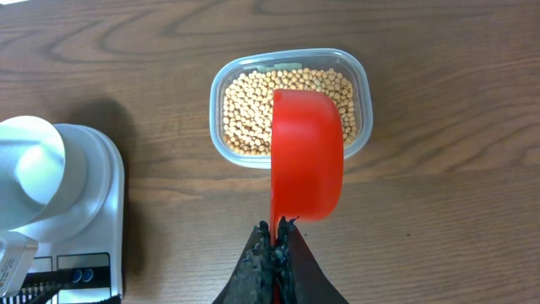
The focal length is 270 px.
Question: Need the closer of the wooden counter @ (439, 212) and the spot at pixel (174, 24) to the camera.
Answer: the wooden counter @ (439, 212)

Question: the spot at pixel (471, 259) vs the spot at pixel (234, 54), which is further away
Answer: the spot at pixel (234, 54)

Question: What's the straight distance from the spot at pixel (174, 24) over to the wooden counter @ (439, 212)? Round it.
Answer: ~43 cm

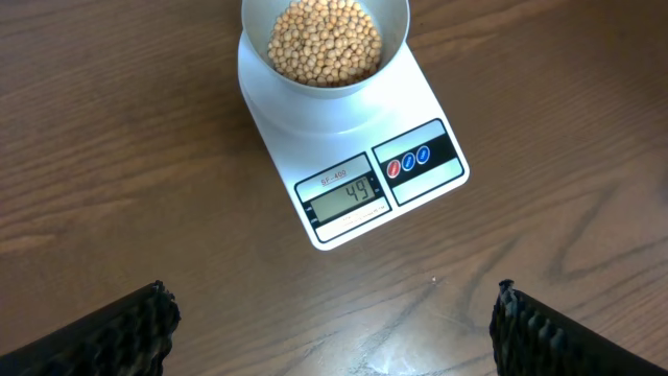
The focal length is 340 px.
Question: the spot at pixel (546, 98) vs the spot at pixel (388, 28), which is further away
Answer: the spot at pixel (546, 98)

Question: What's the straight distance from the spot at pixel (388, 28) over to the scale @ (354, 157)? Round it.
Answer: ~11 cm

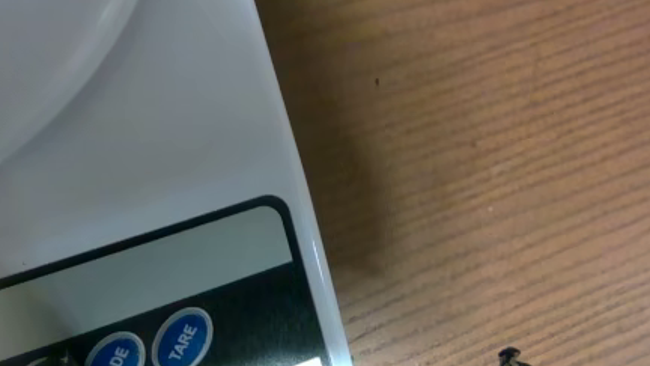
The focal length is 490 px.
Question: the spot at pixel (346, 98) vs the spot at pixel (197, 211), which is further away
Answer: the spot at pixel (346, 98)

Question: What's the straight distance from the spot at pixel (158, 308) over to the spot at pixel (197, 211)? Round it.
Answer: ~2 cm

